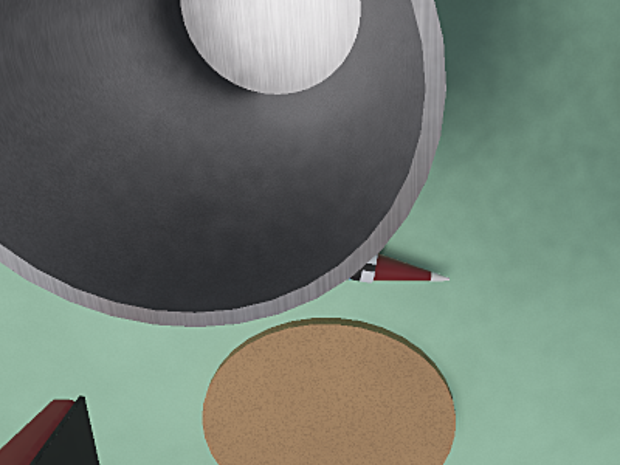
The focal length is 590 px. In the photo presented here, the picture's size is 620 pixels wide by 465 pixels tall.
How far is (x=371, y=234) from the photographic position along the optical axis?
95 mm

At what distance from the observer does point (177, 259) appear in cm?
11.7

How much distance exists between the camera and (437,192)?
0.195 metres

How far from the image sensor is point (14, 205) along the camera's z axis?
0.354 ft

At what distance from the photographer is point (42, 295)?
0.231 meters

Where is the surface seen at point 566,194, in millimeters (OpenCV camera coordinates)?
(86, -13, 190)

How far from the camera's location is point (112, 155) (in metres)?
0.131

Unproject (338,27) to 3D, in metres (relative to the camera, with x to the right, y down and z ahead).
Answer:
(0.008, -0.060, 0.169)

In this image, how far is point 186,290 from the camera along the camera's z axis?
110 mm

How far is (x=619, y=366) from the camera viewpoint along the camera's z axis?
0.221 metres
